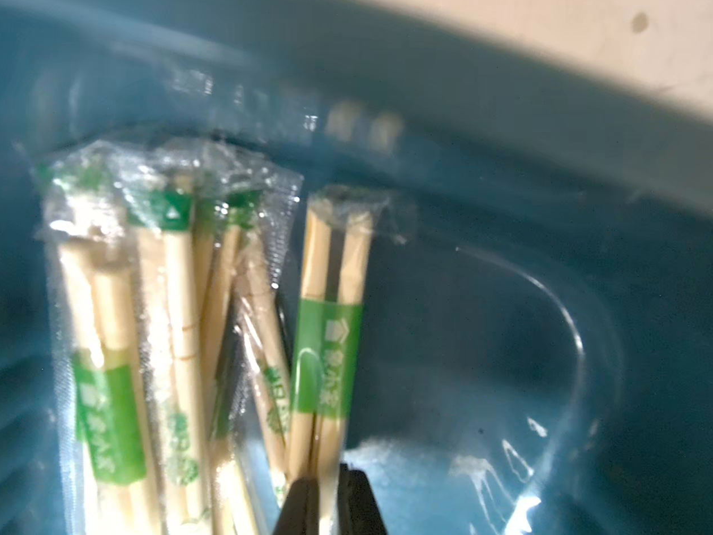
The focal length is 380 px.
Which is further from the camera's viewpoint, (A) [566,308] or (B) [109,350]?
(A) [566,308]

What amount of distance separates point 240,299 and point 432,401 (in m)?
0.06

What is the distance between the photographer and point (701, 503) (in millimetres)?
80

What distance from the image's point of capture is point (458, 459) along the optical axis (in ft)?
0.36

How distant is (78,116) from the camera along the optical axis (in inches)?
2.73

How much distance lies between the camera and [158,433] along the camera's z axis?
0.250 feet

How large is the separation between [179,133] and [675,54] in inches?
4.23

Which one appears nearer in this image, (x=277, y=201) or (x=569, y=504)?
(x=277, y=201)

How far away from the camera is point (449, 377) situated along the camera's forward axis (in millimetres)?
103

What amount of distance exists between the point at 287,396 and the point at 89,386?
0.04 meters

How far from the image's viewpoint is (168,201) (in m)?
0.07

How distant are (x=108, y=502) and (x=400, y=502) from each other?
77mm

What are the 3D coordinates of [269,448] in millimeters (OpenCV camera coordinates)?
(-22, 42, 92)

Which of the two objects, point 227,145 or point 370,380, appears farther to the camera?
point 370,380

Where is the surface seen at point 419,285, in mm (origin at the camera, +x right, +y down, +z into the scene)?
(15, 4, 96)

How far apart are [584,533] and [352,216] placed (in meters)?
0.10

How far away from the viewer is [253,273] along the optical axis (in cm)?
8.3

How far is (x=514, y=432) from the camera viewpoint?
0.355ft

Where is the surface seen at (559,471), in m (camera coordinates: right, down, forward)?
(0.056, 0.053, 0.109)

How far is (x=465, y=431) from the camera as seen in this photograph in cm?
10.7

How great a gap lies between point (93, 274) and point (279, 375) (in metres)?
0.04
